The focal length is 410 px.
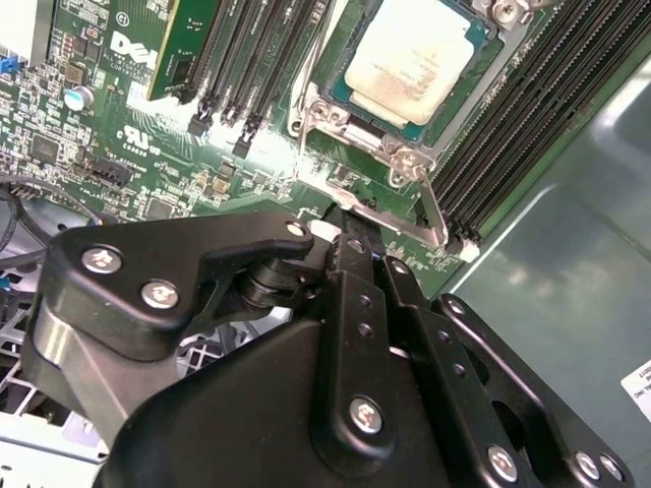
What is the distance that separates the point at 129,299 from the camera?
0.065 meters

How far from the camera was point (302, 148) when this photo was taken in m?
0.188

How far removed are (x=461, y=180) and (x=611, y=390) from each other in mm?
108

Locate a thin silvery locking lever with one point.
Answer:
(434, 216)

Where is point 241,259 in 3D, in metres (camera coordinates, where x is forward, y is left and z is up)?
(0.096, 0.019, -0.004)

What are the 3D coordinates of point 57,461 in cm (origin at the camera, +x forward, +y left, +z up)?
(19.2, 12.8, -10.6)

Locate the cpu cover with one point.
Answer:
[383, 218]

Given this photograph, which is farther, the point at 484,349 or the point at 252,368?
the point at 484,349

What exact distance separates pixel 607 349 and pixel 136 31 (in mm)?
218

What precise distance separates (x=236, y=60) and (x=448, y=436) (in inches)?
6.24

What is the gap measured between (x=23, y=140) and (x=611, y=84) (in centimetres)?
27.1

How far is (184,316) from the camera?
0.226 feet

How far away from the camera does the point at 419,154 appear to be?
19.0 centimetres

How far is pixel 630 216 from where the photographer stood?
153mm

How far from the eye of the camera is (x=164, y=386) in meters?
0.066

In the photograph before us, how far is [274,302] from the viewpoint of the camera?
11.3 centimetres

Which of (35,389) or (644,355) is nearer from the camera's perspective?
(644,355)

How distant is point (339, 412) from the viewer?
6.1cm

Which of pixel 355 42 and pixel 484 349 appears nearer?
pixel 484 349
